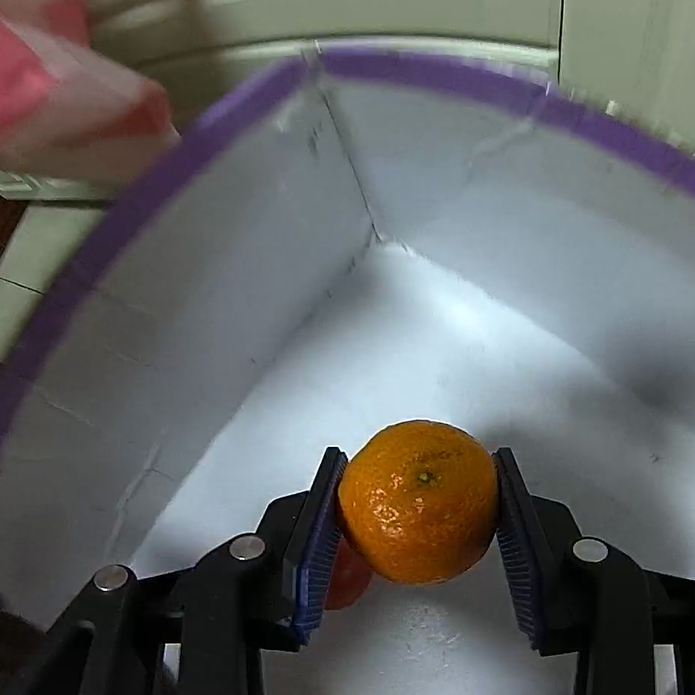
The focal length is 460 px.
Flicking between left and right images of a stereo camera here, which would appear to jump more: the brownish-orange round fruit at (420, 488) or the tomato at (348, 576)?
the brownish-orange round fruit
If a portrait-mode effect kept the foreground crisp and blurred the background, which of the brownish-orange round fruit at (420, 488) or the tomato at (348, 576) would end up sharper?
the brownish-orange round fruit
